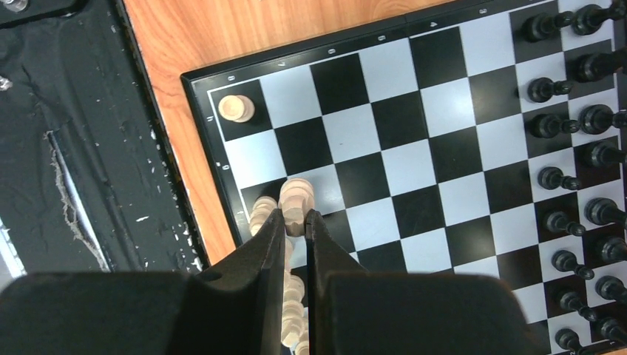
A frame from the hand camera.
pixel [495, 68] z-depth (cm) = 20.0
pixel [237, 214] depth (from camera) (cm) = 20.9
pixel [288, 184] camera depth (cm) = 16.4
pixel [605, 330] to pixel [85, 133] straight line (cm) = 39.7
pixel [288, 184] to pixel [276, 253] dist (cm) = 6.7
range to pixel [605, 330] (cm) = 23.6
